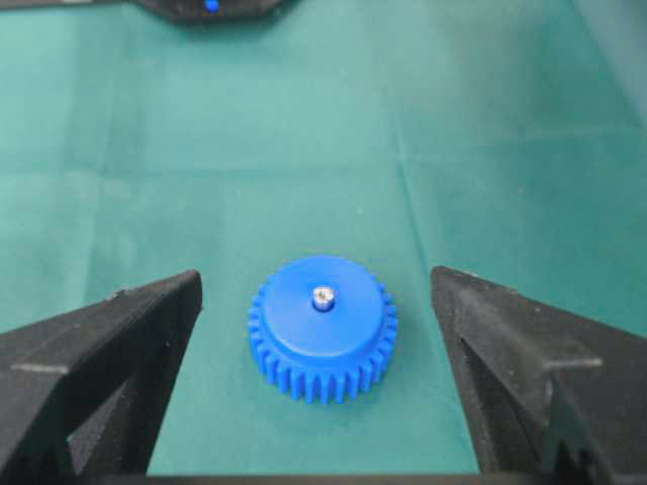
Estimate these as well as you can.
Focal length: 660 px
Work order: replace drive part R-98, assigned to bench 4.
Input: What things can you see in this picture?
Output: There is a blue toothed wheel with a metal pin in its middle, a creased green cloth-like surface, two dark gripper fingers, and part of a dark object with a blue spot at the top edge.
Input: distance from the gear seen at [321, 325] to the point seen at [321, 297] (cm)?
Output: ~1.6 centimetres
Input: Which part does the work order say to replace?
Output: The work order says to replace drive part R-98.
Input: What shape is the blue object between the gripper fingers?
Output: It is round, with a smooth raised disc on top and a ring of teeth around its edge.
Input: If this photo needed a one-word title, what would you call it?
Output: Gear
